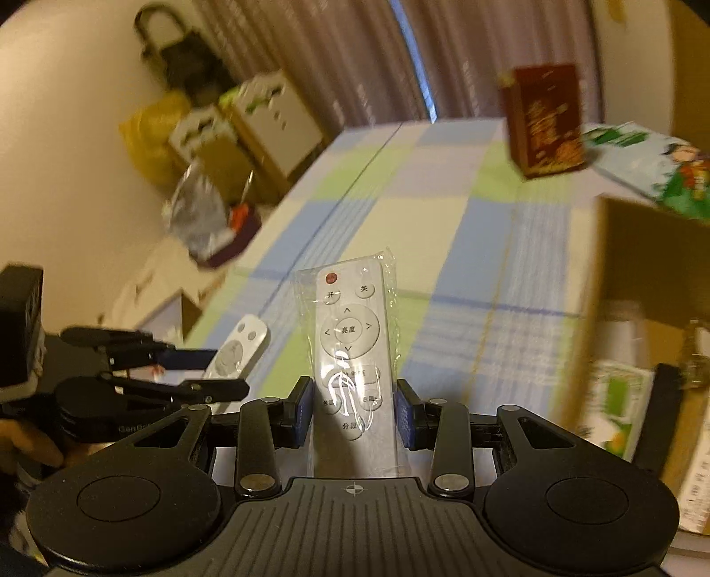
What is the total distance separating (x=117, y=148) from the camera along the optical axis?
1208 millimetres

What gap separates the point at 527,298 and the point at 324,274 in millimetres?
205

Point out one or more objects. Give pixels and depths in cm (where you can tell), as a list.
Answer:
- bottle (621, 368): 14.6 cm
- clear plastic bag (350, 337)

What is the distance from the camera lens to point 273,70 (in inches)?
57.49

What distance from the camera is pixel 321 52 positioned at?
4.088 feet

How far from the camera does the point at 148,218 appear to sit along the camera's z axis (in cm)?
146.8

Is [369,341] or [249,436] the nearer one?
[249,436]

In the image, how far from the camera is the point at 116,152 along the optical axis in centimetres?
121.4

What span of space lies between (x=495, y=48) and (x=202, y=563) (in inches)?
61.18

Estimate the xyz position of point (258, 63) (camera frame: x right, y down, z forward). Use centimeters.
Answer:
(-53.8, -137.6, 144.3)

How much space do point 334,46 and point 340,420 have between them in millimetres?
1664

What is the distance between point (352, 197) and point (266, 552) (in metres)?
0.48

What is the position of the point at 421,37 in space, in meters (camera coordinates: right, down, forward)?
(0.286, -1.148, 1.041)

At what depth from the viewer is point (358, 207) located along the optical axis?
18.03 inches

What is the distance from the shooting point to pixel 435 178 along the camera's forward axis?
43.6 cm

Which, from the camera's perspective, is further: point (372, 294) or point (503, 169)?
point (503, 169)

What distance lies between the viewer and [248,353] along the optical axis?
35.1 cm

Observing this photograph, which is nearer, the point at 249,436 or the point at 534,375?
the point at 249,436
